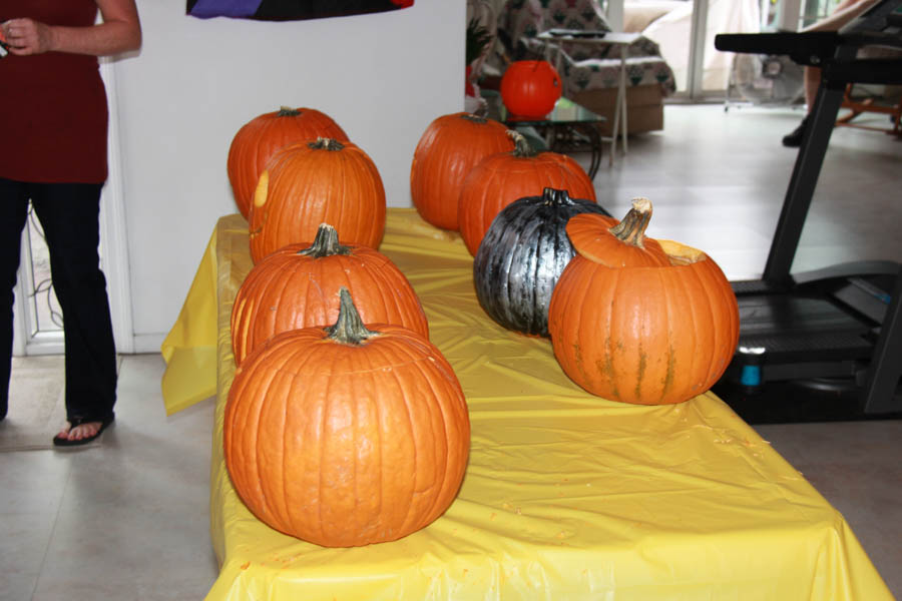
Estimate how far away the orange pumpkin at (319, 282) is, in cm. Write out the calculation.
Opposite edges: (230, 326), (418, 298)
Real size ≈ 30.0 cm
Apparent size = √((418 - 230)² + (326 - 298)²) = 190 px
Focal length ≈ 850 px
Depth = focal length × real size / apparent size = 850 × 30.0 / 190 = 134.2 cm
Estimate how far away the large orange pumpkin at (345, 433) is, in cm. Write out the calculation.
Opposite edges: (342, 286), (342, 548)
Real size ≈ 30.4 cm
Apparent size = 548 - 286 = 262 px
Depth = focal length × real size / apparent size = 850 × 30.4 / 262 = 98.6 cm
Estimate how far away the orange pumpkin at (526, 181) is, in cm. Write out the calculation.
Opposite edges: (458, 231), (586, 173)
Real size ≈ 32.1 cm
Apparent size = √((586 - 458)² + (231 - 173)²) = 141 px
Depth = focal length × real size / apparent size = 850 × 32.1 / 141 = 193.5 cm
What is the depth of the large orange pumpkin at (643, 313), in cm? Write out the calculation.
Opposite edges: (643, 197), (643, 404)
Real size ≈ 32.2 cm
Apparent size = 404 - 197 = 207 px
Depth = focal length × real size / apparent size = 850 × 32.2 / 207 = 132.2 cm
